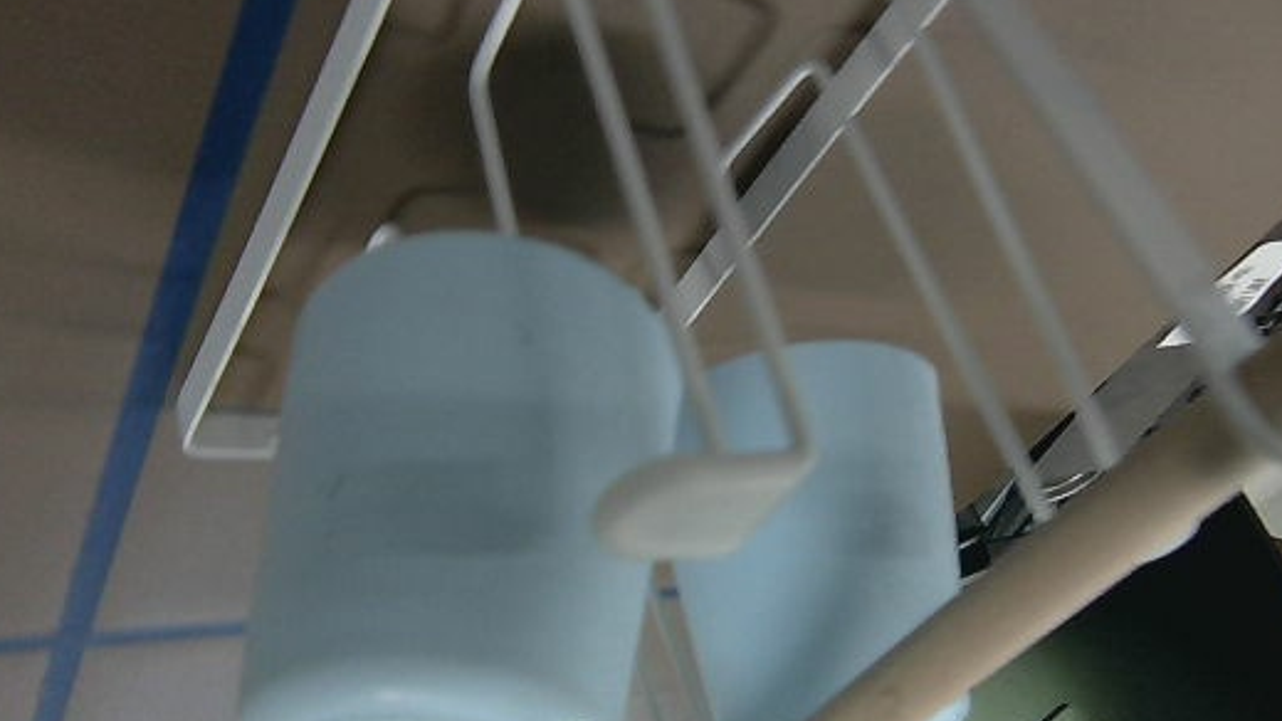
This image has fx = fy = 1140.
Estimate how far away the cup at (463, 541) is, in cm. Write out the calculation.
Physical span: about 5.8 cm
Edges: (272, 511), (647, 571)
Apparent span = sqrt((647 - 272)^2 + (571 - 511)^2) = 380 px
Distance from the camera = focal length * physical span / apparent span = 1140 * 5.8 / 380 = 17.4 cm
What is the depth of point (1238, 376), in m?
0.146
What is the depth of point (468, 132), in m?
0.278
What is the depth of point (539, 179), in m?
0.300
